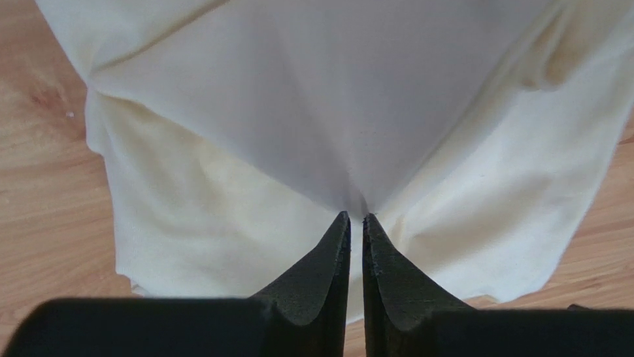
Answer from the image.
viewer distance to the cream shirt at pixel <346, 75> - 166 millimetres
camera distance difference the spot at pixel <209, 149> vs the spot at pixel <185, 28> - 30 millimetres
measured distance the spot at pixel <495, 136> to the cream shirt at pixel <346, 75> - 80 millimetres
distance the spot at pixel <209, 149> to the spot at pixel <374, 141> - 71 millimetres
